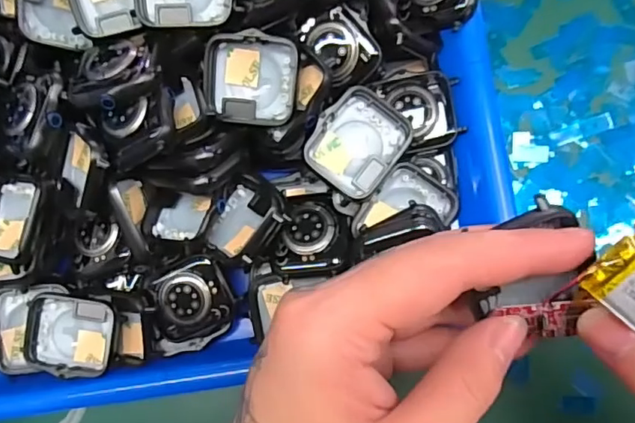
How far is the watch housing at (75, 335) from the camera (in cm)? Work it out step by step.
Opposite edges: (26, 335), (114, 335)
True size ≈ 4.3 cm
Apparent size = 114 - 26 = 88 px
Focal length ≈ 530 px
Depth = focal length * true size / apparent size = 530 * 4.3 / 88 = 25.9 cm
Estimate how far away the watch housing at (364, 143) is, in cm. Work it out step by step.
Opposite edges: (388, 104), (326, 181)
True size ≈ 4.4 cm
Apparent size = sqrt((388 - 326)^2 + (181 - 104)^2) = 99 px
Depth = focal length * true size / apparent size = 530 * 4.4 / 99 = 23.6 cm
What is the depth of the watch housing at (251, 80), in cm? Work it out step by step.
Opposite edges: (253, 31), (253, 126)
True size ≈ 4.3 cm
Apparent size = 126 - 31 = 95 px
Depth = focal length * true size / apparent size = 530 * 4.3 / 95 = 24.0 cm
